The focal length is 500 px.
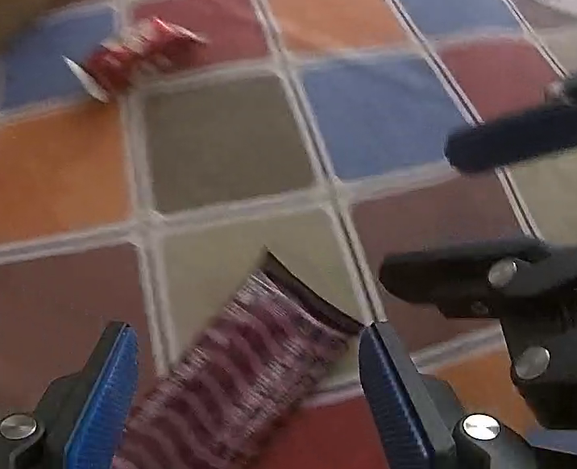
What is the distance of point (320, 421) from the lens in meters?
0.16

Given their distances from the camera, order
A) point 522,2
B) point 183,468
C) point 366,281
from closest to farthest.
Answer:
point 183,468 < point 366,281 < point 522,2

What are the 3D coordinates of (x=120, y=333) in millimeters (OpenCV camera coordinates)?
(-38, 23, 106)

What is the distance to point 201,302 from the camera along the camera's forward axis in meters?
0.18

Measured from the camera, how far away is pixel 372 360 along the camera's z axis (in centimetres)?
10.6

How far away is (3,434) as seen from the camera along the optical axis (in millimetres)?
70

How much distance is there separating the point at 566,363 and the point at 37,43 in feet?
0.90

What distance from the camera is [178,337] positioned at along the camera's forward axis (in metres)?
0.17

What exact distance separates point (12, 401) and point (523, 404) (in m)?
0.19

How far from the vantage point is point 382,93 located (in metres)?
0.22

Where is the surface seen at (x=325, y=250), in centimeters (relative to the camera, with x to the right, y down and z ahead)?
(1.4, 0.6, 18.9)

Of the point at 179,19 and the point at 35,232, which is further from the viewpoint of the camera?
the point at 179,19

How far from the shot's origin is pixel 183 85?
0.22m

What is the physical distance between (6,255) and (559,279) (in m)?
0.19

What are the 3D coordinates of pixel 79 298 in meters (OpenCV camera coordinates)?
(-0.079, 0.025, 0.175)

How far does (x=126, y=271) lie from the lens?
18.1cm

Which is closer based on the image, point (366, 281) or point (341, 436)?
point (341, 436)

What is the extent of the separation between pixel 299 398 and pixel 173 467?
0.05 meters

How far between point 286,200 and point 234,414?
0.283 feet

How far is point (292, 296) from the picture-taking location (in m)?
0.17

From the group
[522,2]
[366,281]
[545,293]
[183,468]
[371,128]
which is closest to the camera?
[545,293]

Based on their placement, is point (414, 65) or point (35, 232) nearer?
point (35, 232)

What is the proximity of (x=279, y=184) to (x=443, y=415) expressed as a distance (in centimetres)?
13.2
